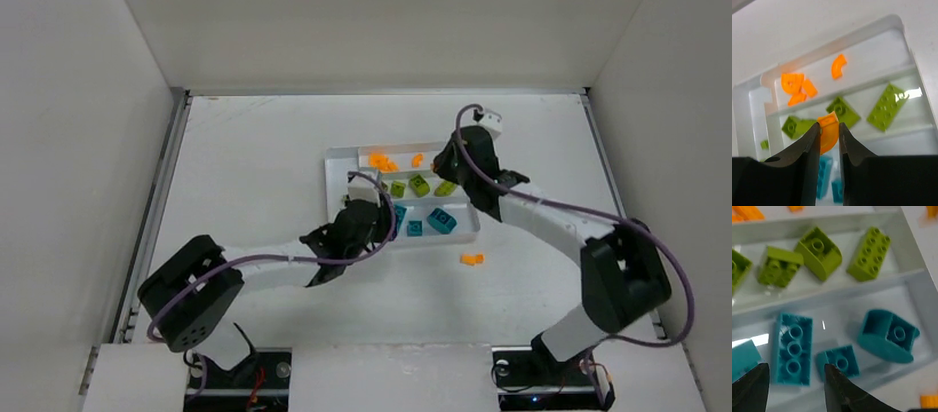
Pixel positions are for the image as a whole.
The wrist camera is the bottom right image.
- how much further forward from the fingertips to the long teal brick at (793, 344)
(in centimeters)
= 5.5
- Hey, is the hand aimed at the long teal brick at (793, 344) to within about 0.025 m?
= nope
